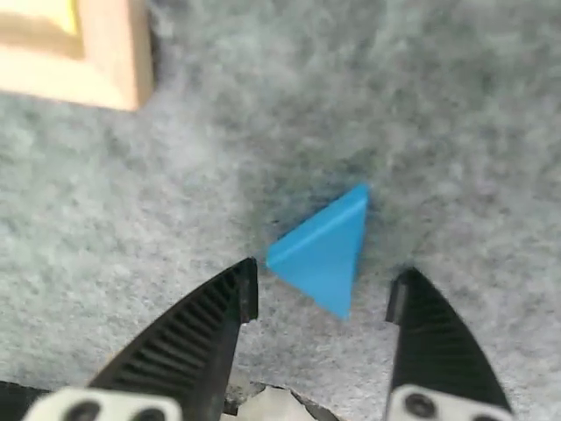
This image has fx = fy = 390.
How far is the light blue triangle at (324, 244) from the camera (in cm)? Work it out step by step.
Real size ≈ 2.1 cm
Opposite edges: (283, 236), (361, 251)
Size in the image = √((361 − 283)² + (251 − 236)²) = 79 px
Depth = focal length × real size ÷ size in the image = 390 × 2.1 ÷ 79 = 10.4 cm
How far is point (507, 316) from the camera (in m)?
0.12
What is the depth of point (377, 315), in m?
0.13
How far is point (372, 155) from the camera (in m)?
0.09
